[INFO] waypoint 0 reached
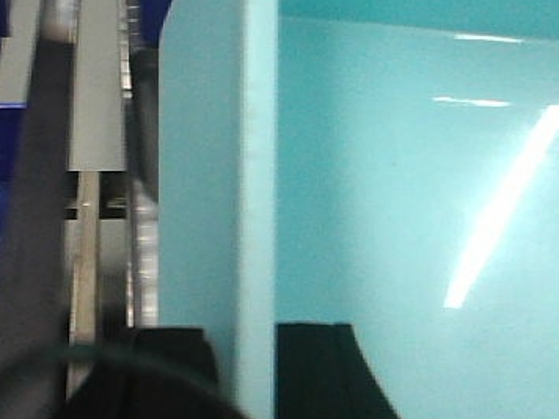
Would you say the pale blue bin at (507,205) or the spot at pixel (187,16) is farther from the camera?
the pale blue bin at (507,205)
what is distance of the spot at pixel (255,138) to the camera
10.8 centimeters
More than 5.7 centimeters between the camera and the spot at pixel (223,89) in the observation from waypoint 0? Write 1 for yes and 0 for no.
1
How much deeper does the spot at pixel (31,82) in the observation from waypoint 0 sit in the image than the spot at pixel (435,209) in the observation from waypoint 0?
47.0 centimeters
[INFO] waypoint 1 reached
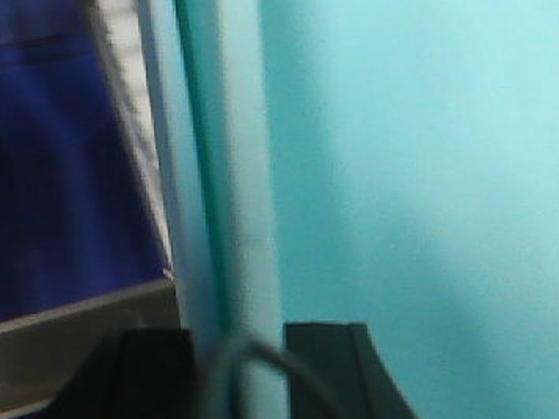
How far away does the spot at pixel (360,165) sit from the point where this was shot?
20.6 centimeters
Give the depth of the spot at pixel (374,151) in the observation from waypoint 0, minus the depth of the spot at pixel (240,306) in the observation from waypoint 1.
12.9 centimeters
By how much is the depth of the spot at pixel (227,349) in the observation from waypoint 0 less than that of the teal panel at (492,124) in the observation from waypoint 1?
11.0 centimeters
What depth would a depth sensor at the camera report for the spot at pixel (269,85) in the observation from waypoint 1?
19.9 centimeters
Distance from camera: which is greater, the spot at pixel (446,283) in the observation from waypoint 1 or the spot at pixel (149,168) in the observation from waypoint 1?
the spot at pixel (149,168) in the observation from waypoint 1
